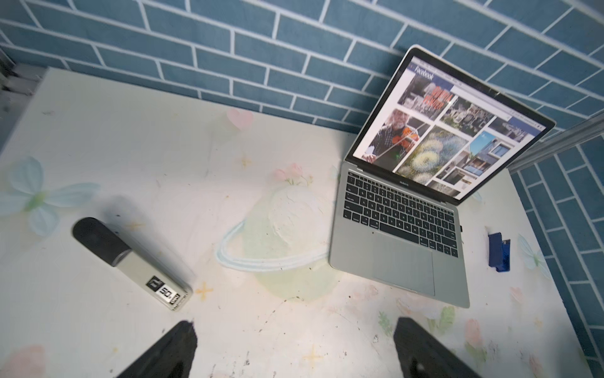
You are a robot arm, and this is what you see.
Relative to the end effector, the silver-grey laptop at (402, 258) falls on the right.
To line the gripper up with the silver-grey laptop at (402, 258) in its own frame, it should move 21.0 centimeters to the right and 19.1 centimeters down.
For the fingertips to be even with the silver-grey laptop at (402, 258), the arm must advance 26.0 centimeters.
